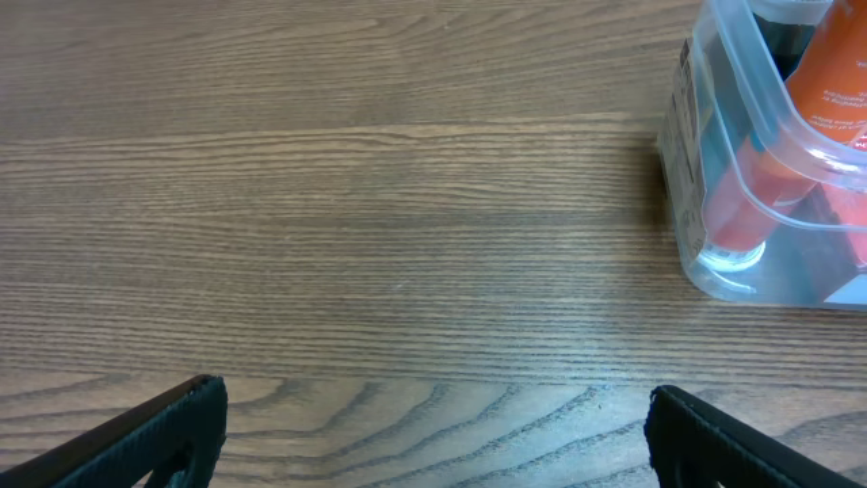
Where's the orange tube relative to the claw, left or right?
1) right 2) left
1
From the gripper's perspective, how far above or below its aim is the orange tube?
1) up: 0.059 metres 2) down: 0.059 metres
1
Approach-axis distance from fingertips to the orange tube, please.
1) 0.063 metres 2) 0.034 metres
1
